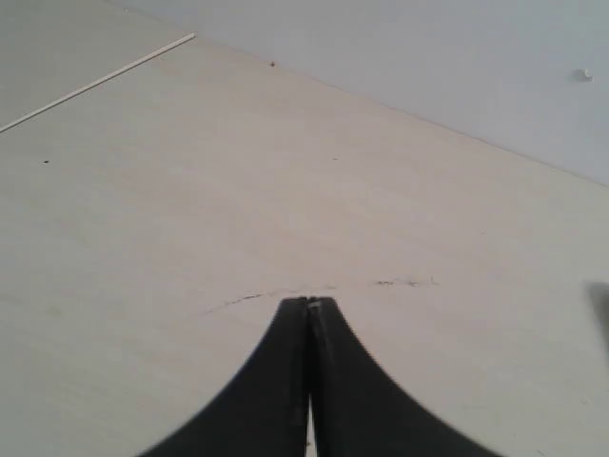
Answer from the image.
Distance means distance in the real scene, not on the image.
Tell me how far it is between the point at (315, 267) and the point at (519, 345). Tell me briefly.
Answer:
Roughly 169 millimetres.
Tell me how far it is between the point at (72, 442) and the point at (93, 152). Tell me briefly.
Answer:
Roughly 262 millimetres.
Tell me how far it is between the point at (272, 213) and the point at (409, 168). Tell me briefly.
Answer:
Roughly 204 millimetres.
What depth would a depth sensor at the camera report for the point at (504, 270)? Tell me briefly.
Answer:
Maybe 440 millimetres.
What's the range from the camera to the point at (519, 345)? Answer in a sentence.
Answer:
Its depth is about 369 millimetres.
